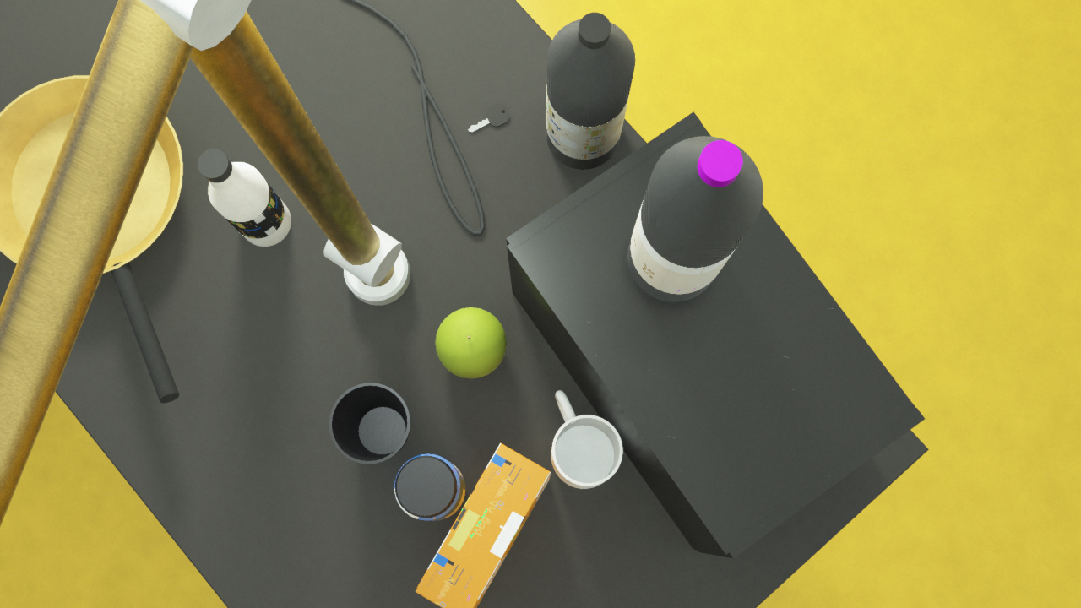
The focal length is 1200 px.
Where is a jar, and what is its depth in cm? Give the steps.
Position in the image: (429, 488)
Edge pixels: (429, 454), (429, 520)
Size in pixels = 520 - 454 = 66 px
Physical size: about 6.7 cm
Depth = focal length * physical size / size in pixels = 1200 * 6.7 / 66 = 121.8 cm
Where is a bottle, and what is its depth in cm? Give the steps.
Position in the image: (588, 90)
Edge pixels: (547, 89), (629, 92)
Size in pixels = sqrt((629 - 547)^2 + (92 - 89)^2) = 82 px
Physical size: about 8.4 cm
Depth = focal length * physical size / size in pixels = 1200 * 8.4 / 82 = 122.9 cm
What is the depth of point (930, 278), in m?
2.008
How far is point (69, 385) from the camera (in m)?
1.373
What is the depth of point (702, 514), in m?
1.110
